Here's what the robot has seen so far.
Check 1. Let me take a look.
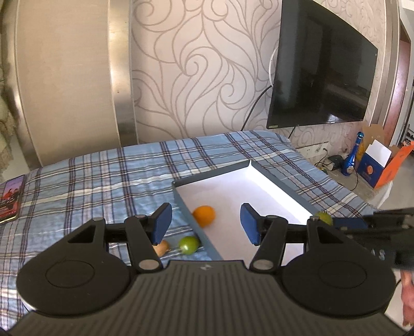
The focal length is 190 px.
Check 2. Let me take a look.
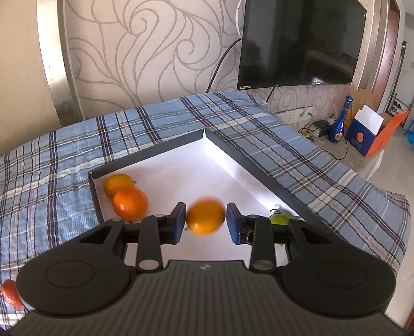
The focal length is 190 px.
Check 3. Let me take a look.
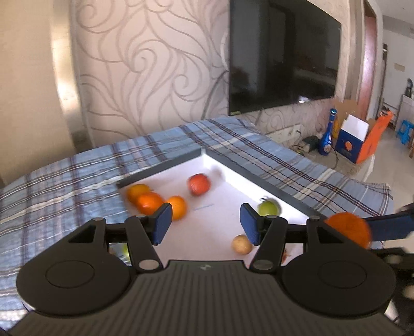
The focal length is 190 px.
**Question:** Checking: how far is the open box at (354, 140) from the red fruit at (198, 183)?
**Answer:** ~1227mm

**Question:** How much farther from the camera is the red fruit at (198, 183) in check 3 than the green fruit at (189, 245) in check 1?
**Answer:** 47mm

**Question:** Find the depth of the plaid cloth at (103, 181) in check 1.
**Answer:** ~369mm

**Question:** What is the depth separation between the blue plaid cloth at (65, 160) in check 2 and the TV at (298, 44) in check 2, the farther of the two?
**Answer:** ~262mm

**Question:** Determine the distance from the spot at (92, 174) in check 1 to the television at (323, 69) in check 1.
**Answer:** ~882mm

